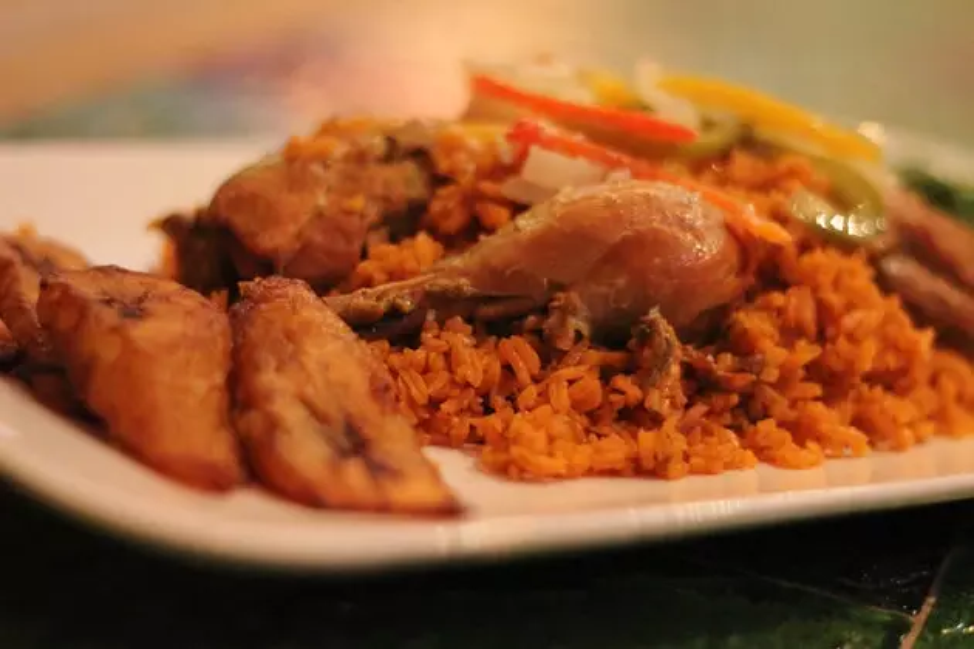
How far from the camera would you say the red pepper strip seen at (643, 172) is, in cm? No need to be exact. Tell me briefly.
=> The red pepper strip seen at (643, 172) is at a depth of 47 centimetres.
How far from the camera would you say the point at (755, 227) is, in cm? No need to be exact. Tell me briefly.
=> The point at (755, 227) is at a depth of 46 centimetres.
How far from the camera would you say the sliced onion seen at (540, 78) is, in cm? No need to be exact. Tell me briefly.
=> The sliced onion seen at (540, 78) is at a depth of 52 centimetres.
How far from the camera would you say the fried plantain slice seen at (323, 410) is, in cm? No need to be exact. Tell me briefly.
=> The fried plantain slice seen at (323, 410) is at a depth of 36 centimetres.
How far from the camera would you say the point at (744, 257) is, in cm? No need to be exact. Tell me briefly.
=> The point at (744, 257) is at a depth of 46 centimetres.
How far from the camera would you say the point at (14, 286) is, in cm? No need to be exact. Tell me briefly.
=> The point at (14, 286) is at a depth of 41 centimetres.
